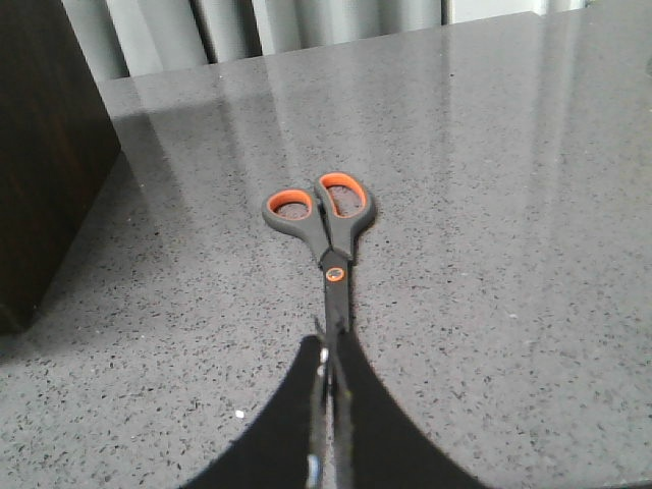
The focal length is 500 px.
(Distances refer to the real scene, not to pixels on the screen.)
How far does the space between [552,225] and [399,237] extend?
0.094 m

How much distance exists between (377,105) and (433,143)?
4.16 inches

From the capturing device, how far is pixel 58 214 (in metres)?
0.352

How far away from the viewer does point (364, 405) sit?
8.1cm

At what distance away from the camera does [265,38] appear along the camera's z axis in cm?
68.8

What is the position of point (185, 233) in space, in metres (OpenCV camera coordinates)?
(-0.104, 0.000, 0.360)

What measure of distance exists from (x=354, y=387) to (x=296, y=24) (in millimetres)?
687

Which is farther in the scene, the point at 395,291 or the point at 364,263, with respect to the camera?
the point at 364,263

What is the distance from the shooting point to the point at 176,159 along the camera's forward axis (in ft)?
1.520

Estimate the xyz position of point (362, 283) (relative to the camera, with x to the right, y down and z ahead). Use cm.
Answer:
(1.9, 2.9, 29.2)

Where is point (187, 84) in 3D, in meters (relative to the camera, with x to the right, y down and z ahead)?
(-0.181, -0.191, 0.641)

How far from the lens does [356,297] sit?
0.927ft

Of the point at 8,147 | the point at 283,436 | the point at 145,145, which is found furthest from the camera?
the point at 145,145

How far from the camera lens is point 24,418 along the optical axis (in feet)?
0.805

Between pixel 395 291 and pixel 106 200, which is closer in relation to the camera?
pixel 395 291

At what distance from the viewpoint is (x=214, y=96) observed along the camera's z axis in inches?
23.33

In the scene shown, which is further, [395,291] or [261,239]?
[261,239]

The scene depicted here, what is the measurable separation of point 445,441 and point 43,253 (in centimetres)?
27.1

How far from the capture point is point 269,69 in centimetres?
64.9

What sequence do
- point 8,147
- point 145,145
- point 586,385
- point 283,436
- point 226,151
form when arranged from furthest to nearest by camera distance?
point 145,145 > point 226,151 > point 8,147 > point 586,385 > point 283,436

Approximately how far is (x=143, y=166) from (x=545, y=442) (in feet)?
1.288

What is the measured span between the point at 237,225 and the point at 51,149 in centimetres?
13.9

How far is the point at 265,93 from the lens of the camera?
0.581 m
